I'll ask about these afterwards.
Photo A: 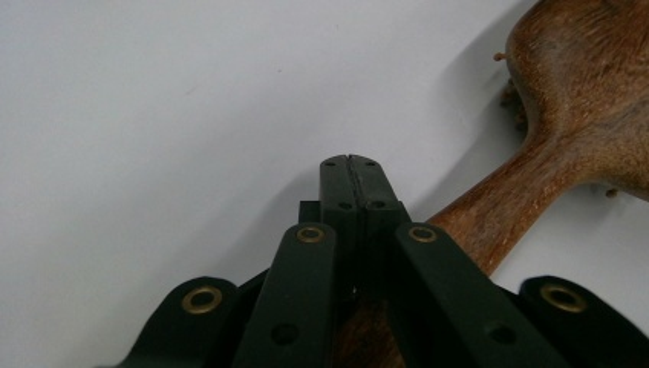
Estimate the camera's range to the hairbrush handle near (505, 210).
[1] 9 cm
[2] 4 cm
[1]
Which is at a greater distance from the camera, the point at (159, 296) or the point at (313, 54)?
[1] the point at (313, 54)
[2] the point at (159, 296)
[1]
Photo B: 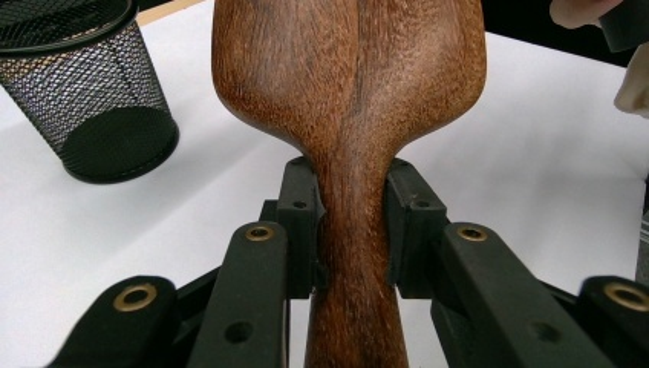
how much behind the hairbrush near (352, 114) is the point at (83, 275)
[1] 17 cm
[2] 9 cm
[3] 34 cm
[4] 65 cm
[2]
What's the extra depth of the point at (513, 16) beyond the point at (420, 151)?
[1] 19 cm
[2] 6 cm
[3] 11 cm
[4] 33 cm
[1]
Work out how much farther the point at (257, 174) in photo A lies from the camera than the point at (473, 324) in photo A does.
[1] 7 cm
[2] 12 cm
[1]
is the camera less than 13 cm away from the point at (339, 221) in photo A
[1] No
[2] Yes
[2]
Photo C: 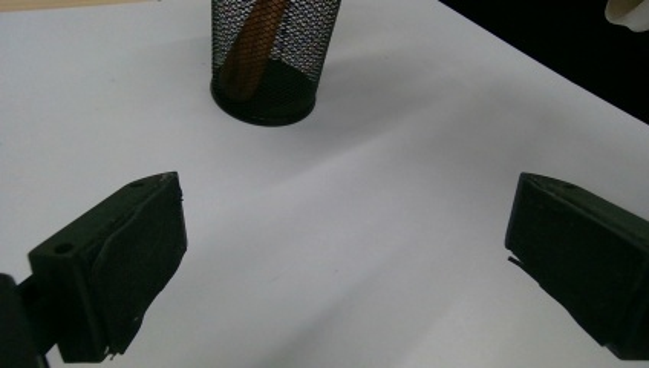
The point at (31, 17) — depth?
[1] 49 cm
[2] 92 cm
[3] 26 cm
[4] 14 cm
[3]
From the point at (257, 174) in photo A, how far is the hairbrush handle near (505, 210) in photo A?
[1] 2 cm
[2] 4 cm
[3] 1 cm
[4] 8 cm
[4]
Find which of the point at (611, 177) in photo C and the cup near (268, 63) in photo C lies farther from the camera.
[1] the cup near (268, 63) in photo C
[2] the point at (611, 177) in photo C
[2]
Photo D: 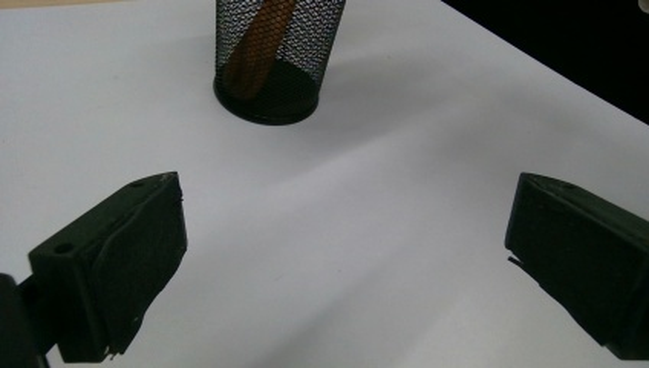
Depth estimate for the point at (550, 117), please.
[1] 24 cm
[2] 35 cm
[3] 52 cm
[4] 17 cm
[2]
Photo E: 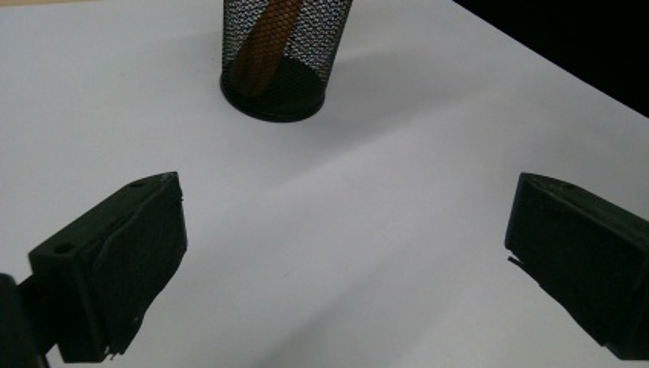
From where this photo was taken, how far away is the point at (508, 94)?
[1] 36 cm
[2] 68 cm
[1]
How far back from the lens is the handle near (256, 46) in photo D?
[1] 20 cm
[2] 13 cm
[1]
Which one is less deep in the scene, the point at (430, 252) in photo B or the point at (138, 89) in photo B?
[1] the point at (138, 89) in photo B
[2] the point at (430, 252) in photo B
[2]
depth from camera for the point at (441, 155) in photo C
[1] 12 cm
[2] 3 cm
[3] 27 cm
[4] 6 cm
[3]
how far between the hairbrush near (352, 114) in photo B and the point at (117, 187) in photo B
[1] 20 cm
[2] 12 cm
[1]
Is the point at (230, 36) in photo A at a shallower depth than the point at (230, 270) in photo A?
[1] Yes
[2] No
[2]
